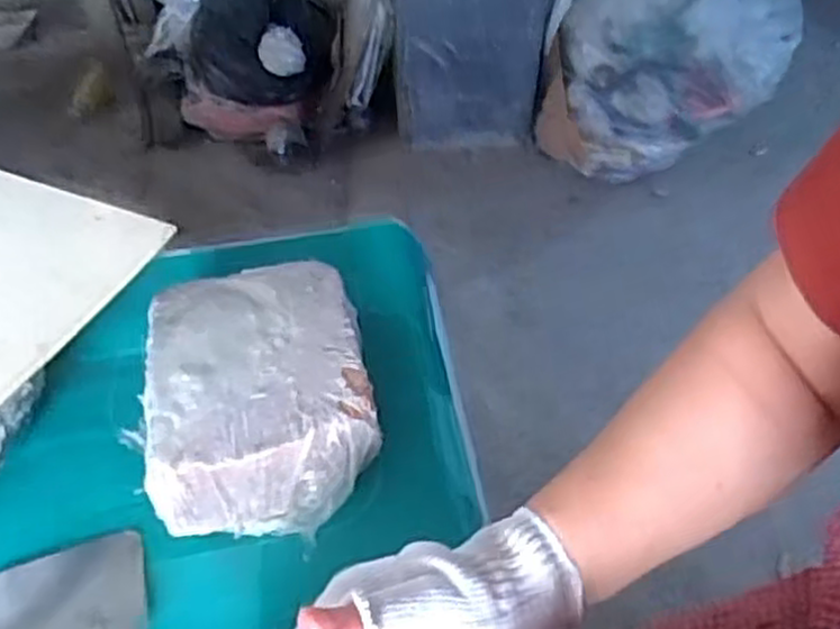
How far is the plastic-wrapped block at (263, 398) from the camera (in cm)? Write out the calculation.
Edge pixels: (263, 266), (263, 536)
True size ≈ 15.7 cm
Size in the image = 536 - 266 = 270 px
Focal length ≈ 820 px
Depth = focal length * true size / size in the image = 820 * 15.7 / 270 = 47.7 cm
